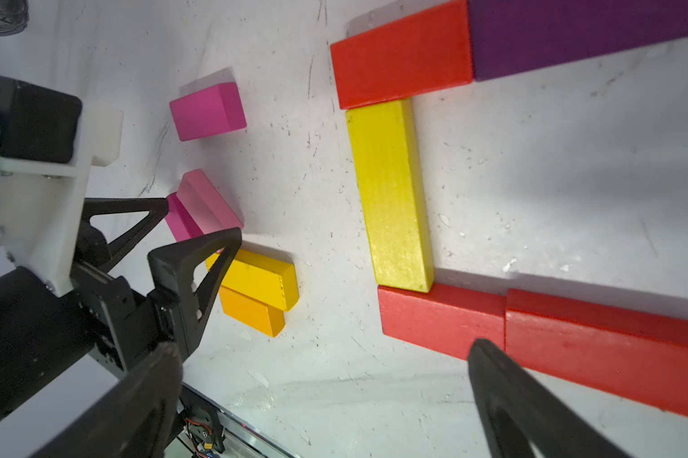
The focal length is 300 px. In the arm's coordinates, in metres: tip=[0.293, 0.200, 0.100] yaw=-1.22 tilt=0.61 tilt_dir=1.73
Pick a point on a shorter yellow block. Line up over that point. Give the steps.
Shorter yellow block: pixel (265, 275)
Going straight down, the gripper lands at: (406, 251)
Gap right in the picture ~ -0.101 m
Gap up in the picture ~ -0.054 m
Picture right, in the arm's axes = (cos(yaw), sin(yaw)) = (cos(-1.22), sin(-1.22)) = (0.344, -0.939)
Picture up, in the arm's axes = (-sin(yaw), cos(yaw)) = (0.939, 0.344)
Move = gap right * picture right + gap up * picture up = -0.101 * (0.344, -0.939) + (-0.054) * (0.939, 0.344) = (-0.085, 0.076) m
New position = tip + move = (0.293, 0.200) + (-0.085, 0.076) = (0.208, 0.276) m
Distance to move = sqrt((-0.085)**2 + 0.076**2) = 0.114 m
Lined up before moving (within 0.02 m)? 0.114 >= 0.02, so no
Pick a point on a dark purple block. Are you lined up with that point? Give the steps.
Dark purple block: pixel (597, 0)
Going straight down, the gripper lands at: (406, 251)
Gap right in the picture ~ 0.049 m
Gap up in the picture ~ 0.098 m
Picture right, in the arm's axes = (cos(yaw), sin(yaw)) = (cos(-1.22), sin(-1.22)) = (0.344, -0.939)
Picture up, in the arm's axes = (-sin(yaw), cos(yaw)) = (0.939, 0.344)
Move = gap right * picture right + gap up * picture up = 0.049 * (0.344, -0.939) + 0.098 * (0.939, 0.344) = (0.109, -0.012) m
New position = tip + move = (0.293, 0.200) + (0.109, -0.012) = (0.402, 0.188) m
Distance to move = sqrt(0.109**2 + (-0.012)**2) = 0.110 m
Lined up (within 0.02 m)? 0.110 >= 0.02, so no
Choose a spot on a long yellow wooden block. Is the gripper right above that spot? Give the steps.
Long yellow wooden block: pixel (391, 197)
Going straight down, the gripper lands at: (406, 251)
Gap right in the picture ~ -0.010 m
Gap up in the picture ~ 0.025 m
Picture right, in the arm's axes = (cos(yaw), sin(yaw)) = (cos(-1.22), sin(-1.22)) = (0.344, -0.939)
Picture up, in the arm's axes = (-sin(yaw), cos(yaw)) = (0.939, 0.344)
Move = gap right * picture right + gap up * picture up = -0.010 * (0.344, -0.939) + 0.025 * (0.939, 0.344) = (0.020, 0.018) m
New position = tip + move = (0.293, 0.200) + (0.020, 0.018) = (0.313, 0.218) m
Distance to move = sqrt(0.020**2 + 0.018**2) = 0.027 m
Lined up (within 0.02 m)? 0.027 >= 0.02, so no
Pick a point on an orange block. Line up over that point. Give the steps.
Orange block: pixel (252, 312)
Going straight down, the gripper lands at: (406, 251)
Gap right in the picture ~ -0.119 m
Gap up in the picture ~ -0.094 m
Picture right, in the arm's axes = (cos(yaw), sin(yaw)) = (cos(-1.22), sin(-1.22)) = (0.344, -0.939)
Picture up, in the arm's axes = (-sin(yaw), cos(yaw)) = (0.939, 0.344)
Move = gap right * picture right + gap up * picture up = -0.119 * (0.344, -0.939) + (-0.094) * (0.939, 0.344) = (-0.129, 0.079) m
New position = tip + move = (0.293, 0.200) + (-0.129, 0.079) = (0.164, 0.279) m
Distance to move = sqrt((-0.129)**2 + 0.079**2) = 0.151 m
Lined up before moving (within 0.02 m)? 0.151 >= 0.02, so no
